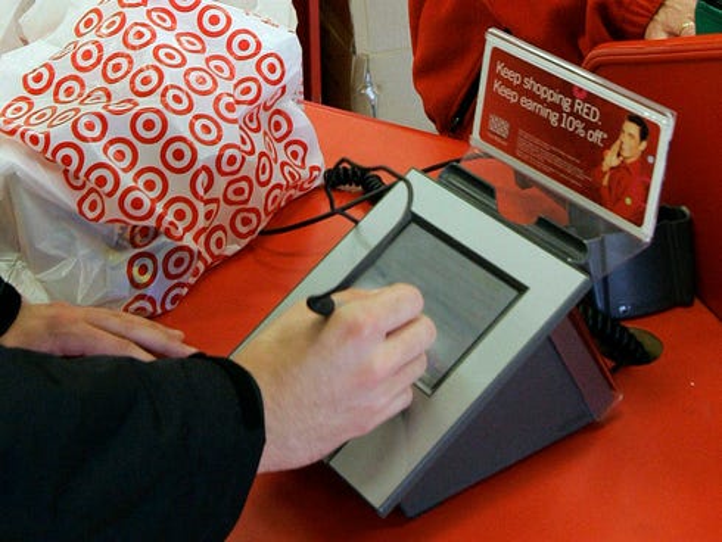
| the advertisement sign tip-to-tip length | 17.3cm |
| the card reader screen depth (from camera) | 106.4cm |
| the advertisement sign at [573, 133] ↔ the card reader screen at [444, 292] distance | 16.5cm |
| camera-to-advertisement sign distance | 108.6cm |
